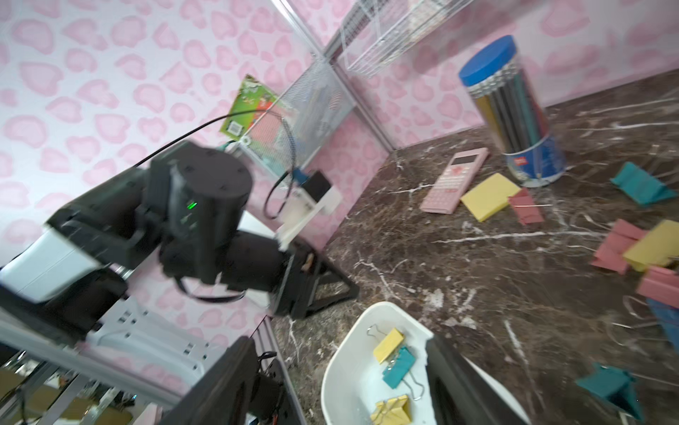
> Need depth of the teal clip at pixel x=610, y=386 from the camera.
The depth is 7.0 in.
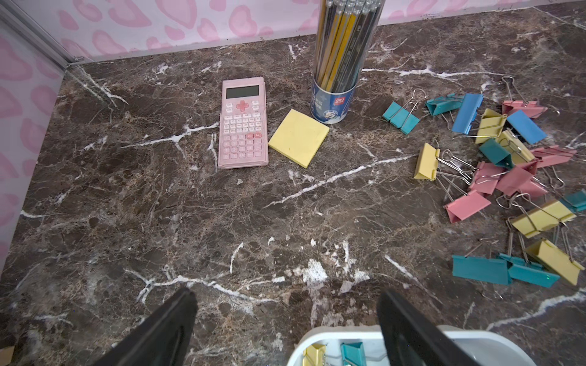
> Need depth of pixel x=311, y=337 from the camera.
The depth is 8.2 in.
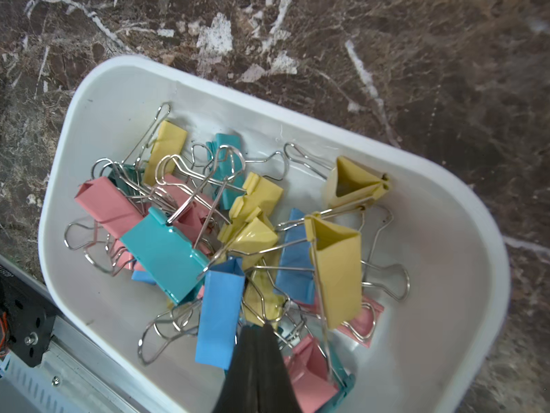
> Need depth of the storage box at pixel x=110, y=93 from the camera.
The depth is 5.7 in.
